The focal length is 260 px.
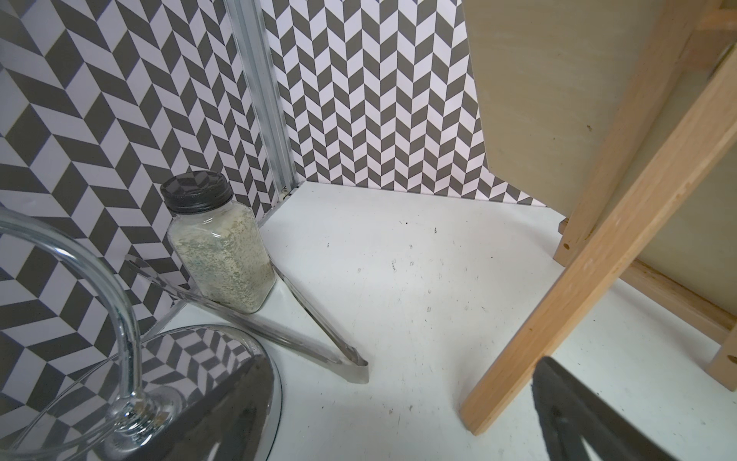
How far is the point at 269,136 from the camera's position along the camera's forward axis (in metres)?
0.489

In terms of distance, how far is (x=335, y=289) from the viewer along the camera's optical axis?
0.298 metres

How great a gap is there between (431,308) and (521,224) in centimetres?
25.1

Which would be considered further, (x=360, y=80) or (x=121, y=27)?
(x=360, y=80)

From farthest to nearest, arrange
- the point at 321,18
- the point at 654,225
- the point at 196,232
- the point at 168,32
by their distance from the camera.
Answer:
the point at 321,18 > the point at 168,32 > the point at 196,232 > the point at 654,225

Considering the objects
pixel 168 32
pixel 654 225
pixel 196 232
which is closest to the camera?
pixel 654 225

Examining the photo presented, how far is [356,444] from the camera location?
0.590 feet

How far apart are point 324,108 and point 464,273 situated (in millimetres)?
362

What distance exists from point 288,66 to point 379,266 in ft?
1.173

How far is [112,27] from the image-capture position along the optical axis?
249 mm

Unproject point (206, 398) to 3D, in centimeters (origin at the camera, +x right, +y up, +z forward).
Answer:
(-4.7, -4.2, 7.0)

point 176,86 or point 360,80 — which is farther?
point 360,80

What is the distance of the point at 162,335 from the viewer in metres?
0.246

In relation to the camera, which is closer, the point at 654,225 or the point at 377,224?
the point at 654,225

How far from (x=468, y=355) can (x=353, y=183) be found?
0.387 meters

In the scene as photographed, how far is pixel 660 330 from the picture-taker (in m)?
0.255

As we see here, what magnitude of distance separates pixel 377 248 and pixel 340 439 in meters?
0.215

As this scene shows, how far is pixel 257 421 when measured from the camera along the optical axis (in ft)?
0.282

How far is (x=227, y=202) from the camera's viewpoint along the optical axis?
0.743 ft

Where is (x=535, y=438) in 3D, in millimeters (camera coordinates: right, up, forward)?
(113, -137, 183)

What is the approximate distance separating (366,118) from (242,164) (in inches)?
9.00

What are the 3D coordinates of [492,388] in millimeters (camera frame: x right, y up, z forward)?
(78, -98, 175)

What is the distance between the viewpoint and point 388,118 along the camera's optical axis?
45.9 cm
